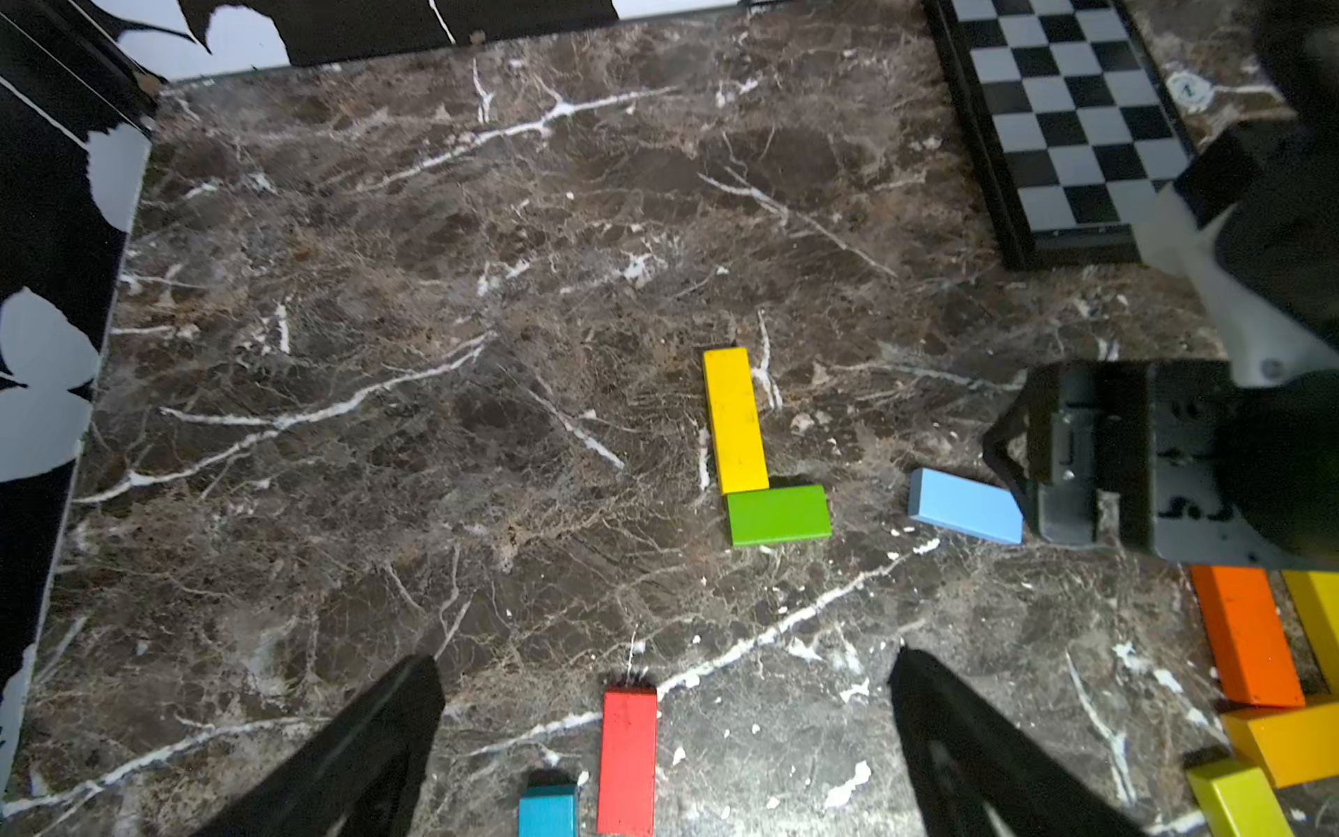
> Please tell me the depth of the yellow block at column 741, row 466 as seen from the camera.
11.6 in
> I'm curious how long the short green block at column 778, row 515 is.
2.4 in
